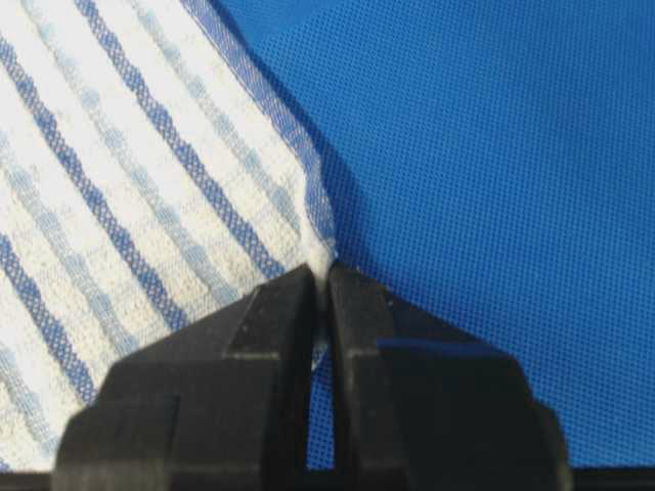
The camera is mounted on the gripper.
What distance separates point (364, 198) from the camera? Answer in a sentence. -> From the lens, point (364, 198) is about 178 mm away.
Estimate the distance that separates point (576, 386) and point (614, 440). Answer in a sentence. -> As the crow flies, point (576, 386) to point (614, 440) is 15 mm.
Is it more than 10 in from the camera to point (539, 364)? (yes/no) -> No
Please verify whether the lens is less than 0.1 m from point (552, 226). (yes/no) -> No
